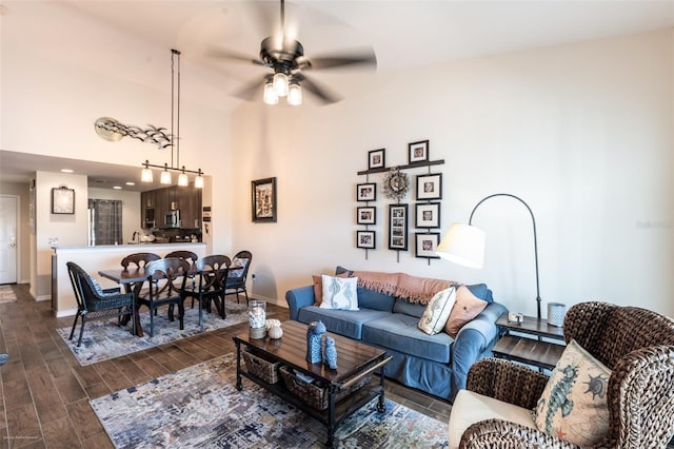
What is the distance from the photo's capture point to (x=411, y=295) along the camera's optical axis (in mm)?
3346

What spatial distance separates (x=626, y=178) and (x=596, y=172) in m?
0.20

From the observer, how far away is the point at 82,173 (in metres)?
5.64

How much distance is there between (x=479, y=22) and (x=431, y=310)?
8.29 ft

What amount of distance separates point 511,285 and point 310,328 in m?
2.10

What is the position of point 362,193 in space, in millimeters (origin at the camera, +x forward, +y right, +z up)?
(4117, 334, 403)

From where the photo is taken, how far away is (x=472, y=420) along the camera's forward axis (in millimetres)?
1482

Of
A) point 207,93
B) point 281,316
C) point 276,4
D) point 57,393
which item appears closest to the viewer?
point 276,4

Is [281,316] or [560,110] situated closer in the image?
[560,110]

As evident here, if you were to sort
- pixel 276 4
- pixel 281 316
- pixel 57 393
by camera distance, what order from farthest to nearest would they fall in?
pixel 281 316, pixel 57 393, pixel 276 4

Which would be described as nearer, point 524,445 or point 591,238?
point 524,445

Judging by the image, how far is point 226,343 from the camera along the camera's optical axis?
362 cm

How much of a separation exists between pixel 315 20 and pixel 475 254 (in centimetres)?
199

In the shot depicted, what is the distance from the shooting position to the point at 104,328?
4.07m

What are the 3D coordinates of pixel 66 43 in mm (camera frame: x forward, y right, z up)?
(4055, -3447, 2304)

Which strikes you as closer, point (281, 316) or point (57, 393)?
point (57, 393)

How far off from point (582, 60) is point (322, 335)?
3176 millimetres

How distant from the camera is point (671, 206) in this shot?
2434 millimetres

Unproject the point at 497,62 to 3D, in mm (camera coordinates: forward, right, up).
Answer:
(3156, 1595, 1606)

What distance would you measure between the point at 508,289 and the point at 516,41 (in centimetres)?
232

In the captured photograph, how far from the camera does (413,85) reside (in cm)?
371

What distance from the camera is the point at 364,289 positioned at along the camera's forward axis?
3.70 m

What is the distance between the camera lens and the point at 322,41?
3119 mm
